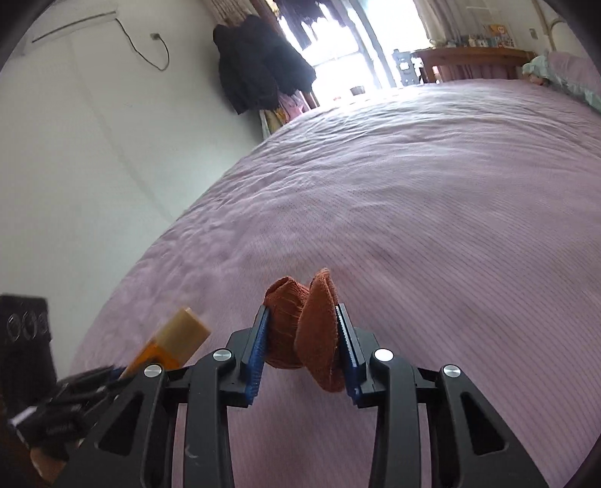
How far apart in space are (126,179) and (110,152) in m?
0.201

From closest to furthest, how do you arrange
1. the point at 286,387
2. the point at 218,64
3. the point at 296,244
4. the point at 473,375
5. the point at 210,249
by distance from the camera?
the point at 473,375
the point at 286,387
the point at 296,244
the point at 210,249
the point at 218,64

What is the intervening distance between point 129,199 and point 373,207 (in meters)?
1.343

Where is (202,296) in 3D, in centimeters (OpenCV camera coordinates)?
(-11.2, 6.0, 24.6)

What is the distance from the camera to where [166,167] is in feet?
4.173

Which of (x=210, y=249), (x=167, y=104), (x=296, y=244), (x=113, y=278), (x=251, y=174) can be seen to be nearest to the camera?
(x=296, y=244)

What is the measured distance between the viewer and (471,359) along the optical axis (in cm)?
9.4

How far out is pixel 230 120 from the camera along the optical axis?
1749 millimetres

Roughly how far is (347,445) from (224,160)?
6.272 feet

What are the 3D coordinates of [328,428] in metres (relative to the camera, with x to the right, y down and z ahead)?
(0.016, 0.104, 0.101)

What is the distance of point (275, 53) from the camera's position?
4.965 ft

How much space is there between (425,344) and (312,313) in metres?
0.079

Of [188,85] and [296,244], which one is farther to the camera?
[188,85]

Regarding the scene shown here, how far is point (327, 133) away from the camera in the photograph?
1.958 ft

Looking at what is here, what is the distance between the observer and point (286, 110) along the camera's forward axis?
6.241 feet

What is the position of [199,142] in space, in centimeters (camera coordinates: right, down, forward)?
(-74.2, -75.5, 149.5)

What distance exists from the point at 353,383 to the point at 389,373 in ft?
0.041

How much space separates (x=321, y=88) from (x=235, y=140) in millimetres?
1185

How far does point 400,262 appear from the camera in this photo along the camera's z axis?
171 mm

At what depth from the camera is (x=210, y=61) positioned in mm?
1496

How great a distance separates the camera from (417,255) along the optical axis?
168 mm

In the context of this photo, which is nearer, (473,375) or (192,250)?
(473,375)

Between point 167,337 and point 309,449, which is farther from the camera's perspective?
point 167,337
